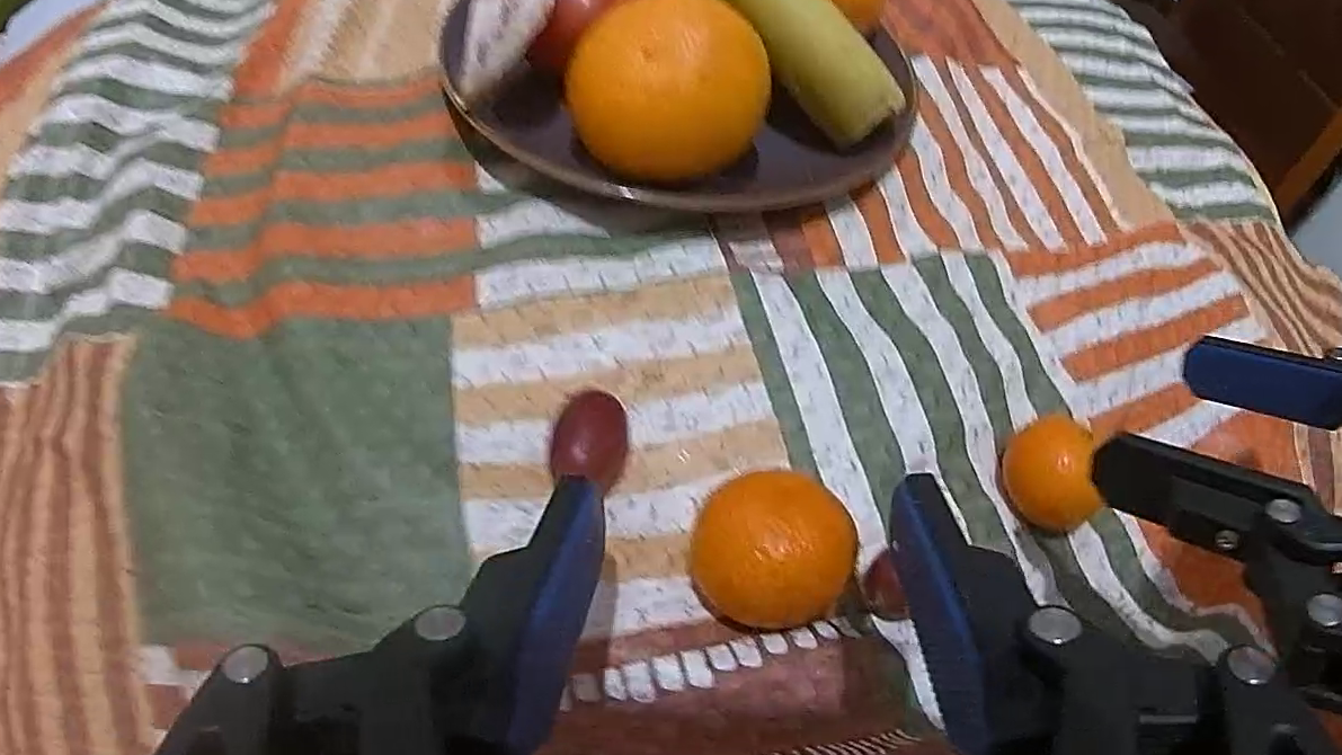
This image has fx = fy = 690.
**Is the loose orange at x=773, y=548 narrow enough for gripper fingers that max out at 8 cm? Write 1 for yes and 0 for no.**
1

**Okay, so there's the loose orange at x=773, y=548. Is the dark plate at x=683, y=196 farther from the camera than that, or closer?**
farther

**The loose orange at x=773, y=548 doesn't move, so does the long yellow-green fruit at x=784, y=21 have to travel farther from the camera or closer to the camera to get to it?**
closer

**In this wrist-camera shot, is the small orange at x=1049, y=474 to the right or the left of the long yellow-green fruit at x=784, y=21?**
right

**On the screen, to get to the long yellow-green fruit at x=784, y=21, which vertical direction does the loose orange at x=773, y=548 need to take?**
up

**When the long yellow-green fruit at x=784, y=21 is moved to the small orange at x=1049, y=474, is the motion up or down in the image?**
down

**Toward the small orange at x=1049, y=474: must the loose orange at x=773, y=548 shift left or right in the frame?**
right

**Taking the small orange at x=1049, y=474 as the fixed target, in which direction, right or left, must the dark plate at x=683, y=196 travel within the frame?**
right

